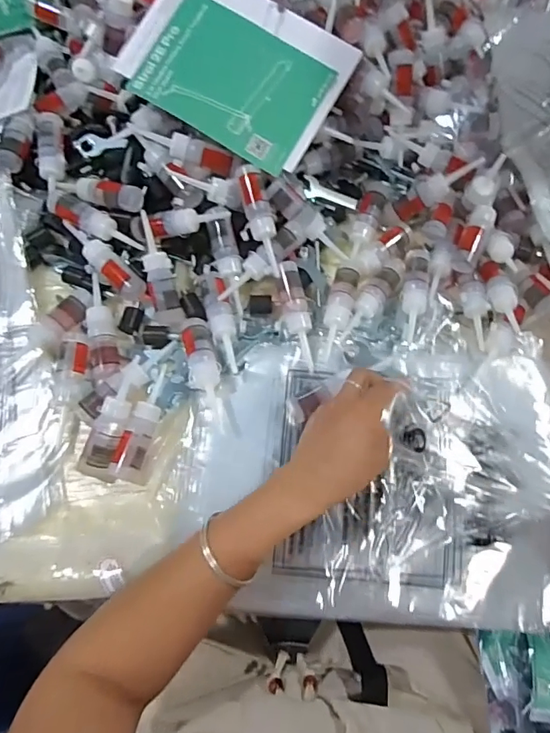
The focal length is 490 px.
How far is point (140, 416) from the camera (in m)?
0.440
